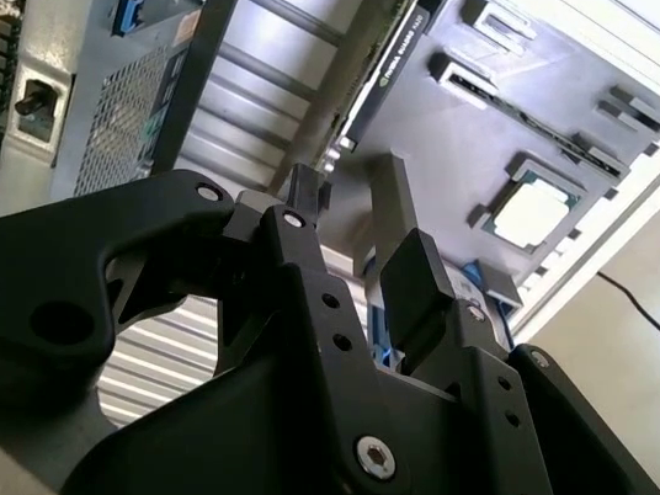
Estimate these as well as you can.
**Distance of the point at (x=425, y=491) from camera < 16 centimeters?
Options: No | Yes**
Yes

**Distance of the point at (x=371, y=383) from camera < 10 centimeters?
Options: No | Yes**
Yes

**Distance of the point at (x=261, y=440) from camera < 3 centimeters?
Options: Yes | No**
No

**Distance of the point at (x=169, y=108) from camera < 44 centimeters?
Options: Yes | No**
Yes

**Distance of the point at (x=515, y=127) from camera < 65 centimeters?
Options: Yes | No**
Yes

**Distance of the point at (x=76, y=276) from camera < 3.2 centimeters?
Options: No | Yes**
No

